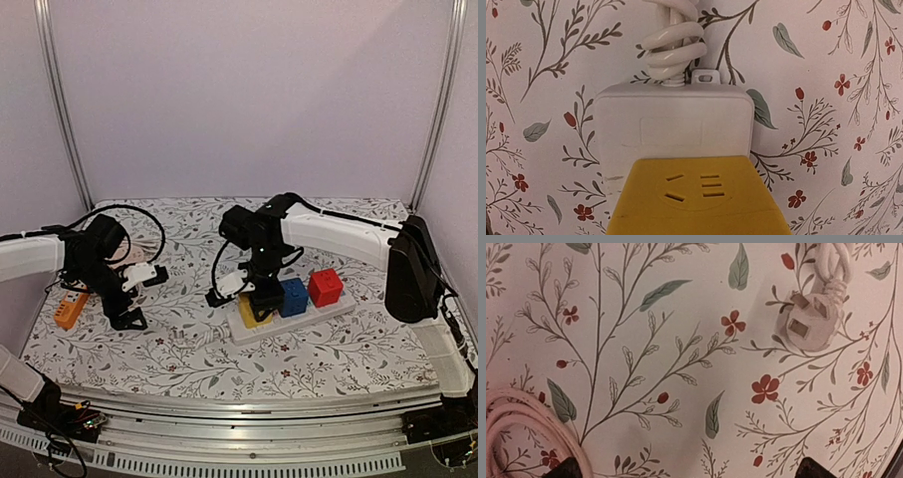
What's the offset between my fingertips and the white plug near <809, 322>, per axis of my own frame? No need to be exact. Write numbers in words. right by seven centimetres / up by four centimetres / forward by six centimetres
